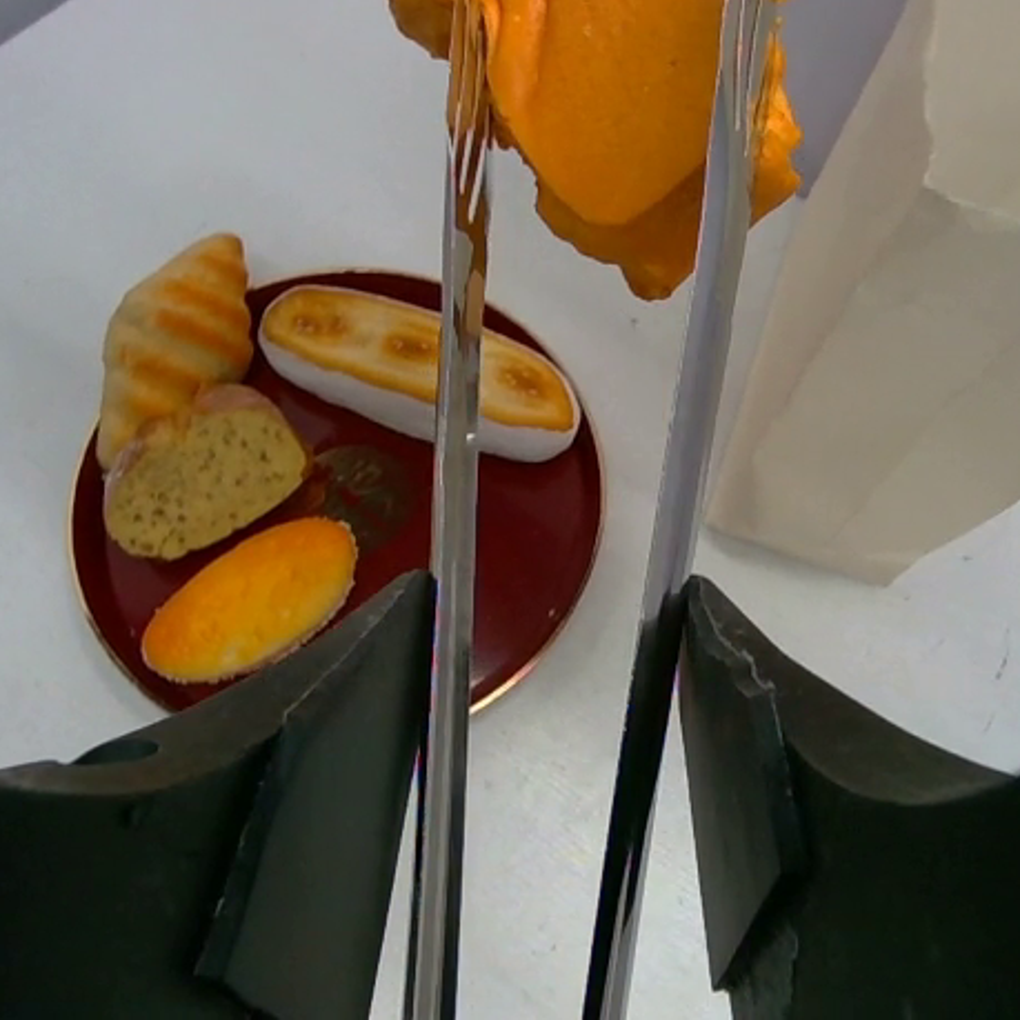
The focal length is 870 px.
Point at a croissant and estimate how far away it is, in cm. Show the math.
Position in the image: (178, 332)
Endpoints: (129, 292), (197, 392)
Span in the image = sqrt((197 - 129)^2 + (392 - 292)^2) = 121 px
Actual span ≈ 6.3 cm
Distance = focal length * actual span / span in the image = 870 * 6.3 / 121 = 45.3 cm
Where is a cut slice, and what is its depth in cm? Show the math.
Position in the image: (263, 598)
Endpoints: (152, 669), (355, 540)
Span in the image = sqrt((355 - 152)^2 + (669 - 540)^2) = 241 px
Actual span ≈ 11.7 cm
Distance = focal length * actual span / span in the image = 870 * 11.7 / 241 = 42.2 cm
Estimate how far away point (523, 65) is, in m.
0.177
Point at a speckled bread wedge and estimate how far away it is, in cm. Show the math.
Position in the image: (218, 463)
Endpoints: (108, 527), (286, 423)
Span in the image = sqrt((286 - 108)^2 + (527 - 423)^2) = 206 px
Actual span ≈ 10.8 cm
Distance = focal length * actual span / span in the image = 870 * 10.8 / 206 = 45.6 cm
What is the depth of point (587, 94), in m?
0.178
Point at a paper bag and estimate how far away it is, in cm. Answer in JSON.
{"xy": [983, 232], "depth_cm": 26.7}
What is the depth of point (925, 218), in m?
0.273
